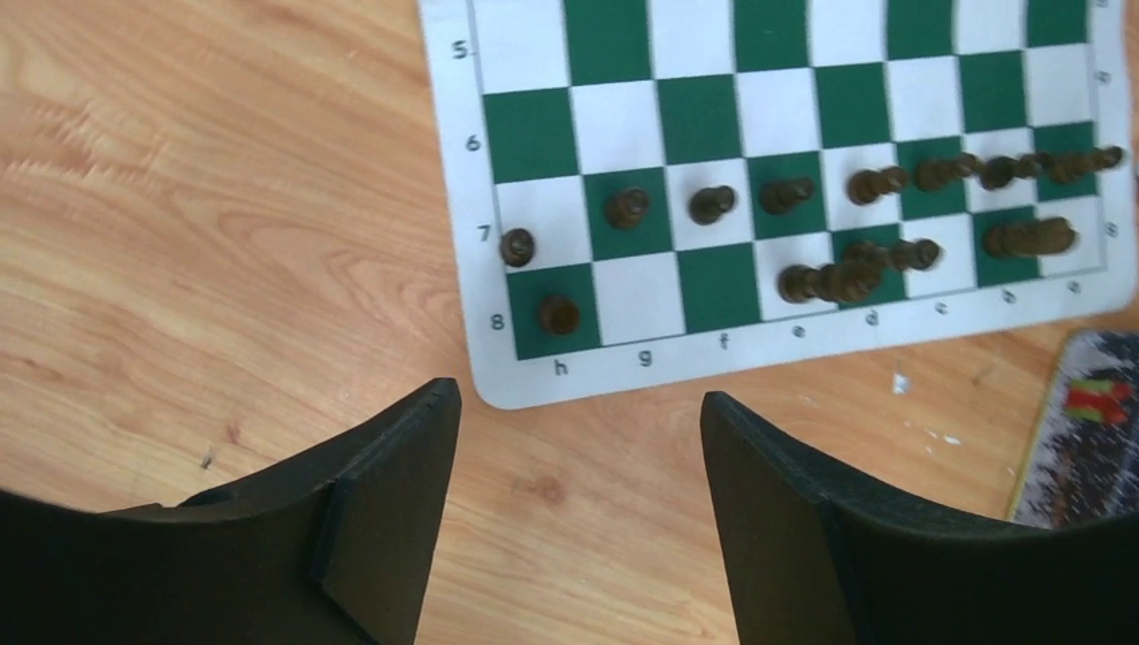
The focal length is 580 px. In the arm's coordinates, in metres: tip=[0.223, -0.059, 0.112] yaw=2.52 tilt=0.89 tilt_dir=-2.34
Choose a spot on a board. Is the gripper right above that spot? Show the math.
Board: at (670, 97)
Spot straight below the gripper: (539, 372)
Error right in the image ≈ 0.053 m
Error up in the image ≈ 0.119 m
Image right, in the arm's axes = (cos(yaw), sin(yaw)) = (cos(2.52), sin(2.52)) = (-0.813, 0.582)
Image up, in the arm's axes = (-sin(yaw), cos(yaw)) = (-0.582, -0.813)
Move = error right · image right + error up · image up = 0.053 · (-0.813, 0.582) + 0.119 · (-0.582, -0.813) = (-0.112, -0.066) m
New position = tip + move = (0.223, -0.059) + (-0.112, -0.066) = (0.111, -0.125) m
Length of the move = √((-0.112)² + (-0.066)²) = 0.130 m
Lined up (within 0.02 m)? 0.130 ≥ 0.02, so no
